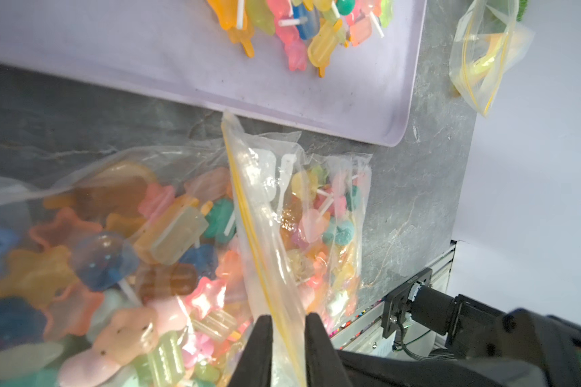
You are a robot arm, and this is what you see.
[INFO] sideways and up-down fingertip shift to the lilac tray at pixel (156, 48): left 5.7 cm, then up 9.9 cm
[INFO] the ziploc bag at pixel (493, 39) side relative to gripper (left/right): right
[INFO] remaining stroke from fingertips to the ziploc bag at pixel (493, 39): 29.8 cm
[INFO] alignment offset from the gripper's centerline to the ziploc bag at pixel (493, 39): right 28.2 cm, then up 13.0 cm
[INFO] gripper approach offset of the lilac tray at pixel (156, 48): 5.7 cm
